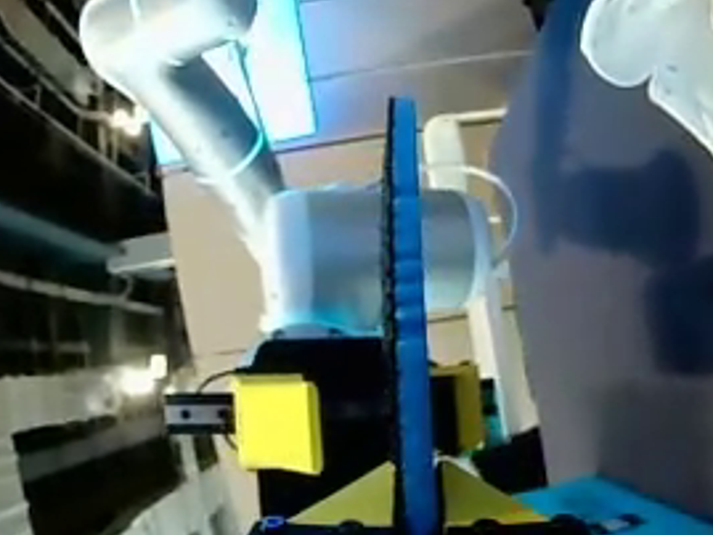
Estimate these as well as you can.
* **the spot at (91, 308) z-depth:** 550 centimeters
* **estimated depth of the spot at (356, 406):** 22 centimeters
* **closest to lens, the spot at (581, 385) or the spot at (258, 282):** the spot at (581, 385)
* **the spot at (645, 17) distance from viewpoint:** 23 centimeters
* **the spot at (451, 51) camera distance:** 247 centimeters
